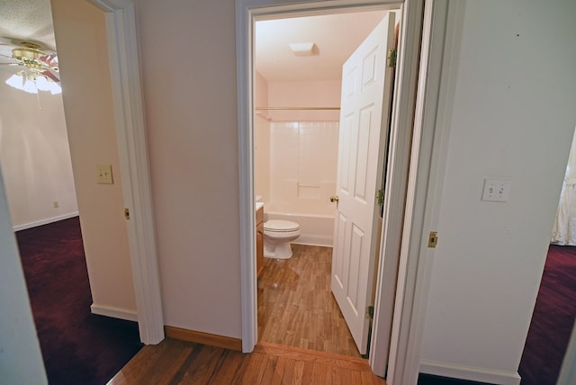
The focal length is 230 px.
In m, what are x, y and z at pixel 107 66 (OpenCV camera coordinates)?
(-1.07, -0.75, 1.35)

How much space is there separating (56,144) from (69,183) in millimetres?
707

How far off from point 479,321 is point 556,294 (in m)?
1.75

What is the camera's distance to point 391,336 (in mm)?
1249

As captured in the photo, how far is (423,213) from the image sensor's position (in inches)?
40.8

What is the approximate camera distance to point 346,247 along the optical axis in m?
1.74

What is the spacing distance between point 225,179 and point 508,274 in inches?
62.0

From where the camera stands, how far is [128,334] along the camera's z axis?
1588 millimetres

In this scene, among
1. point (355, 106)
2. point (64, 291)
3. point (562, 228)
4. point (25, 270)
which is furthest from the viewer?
point (562, 228)

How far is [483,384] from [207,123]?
2122 mm

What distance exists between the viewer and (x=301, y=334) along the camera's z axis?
1.63 m

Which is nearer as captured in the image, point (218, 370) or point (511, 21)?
point (511, 21)

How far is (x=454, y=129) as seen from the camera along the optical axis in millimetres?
1097

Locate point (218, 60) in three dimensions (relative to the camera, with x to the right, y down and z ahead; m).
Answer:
(-0.37, -0.69, 1.19)

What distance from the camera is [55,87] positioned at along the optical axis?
2.74 m

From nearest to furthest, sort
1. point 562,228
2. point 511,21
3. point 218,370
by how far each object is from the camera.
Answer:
point 511,21 < point 218,370 < point 562,228

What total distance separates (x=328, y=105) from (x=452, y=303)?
3.02 metres

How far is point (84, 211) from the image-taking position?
1.60m

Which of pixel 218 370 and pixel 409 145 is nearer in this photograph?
pixel 409 145

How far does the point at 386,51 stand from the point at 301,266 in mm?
2164

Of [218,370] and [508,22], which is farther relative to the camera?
[218,370]

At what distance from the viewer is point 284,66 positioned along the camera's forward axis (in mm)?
2926

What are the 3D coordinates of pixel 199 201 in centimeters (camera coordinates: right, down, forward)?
(-52, 6, 134)
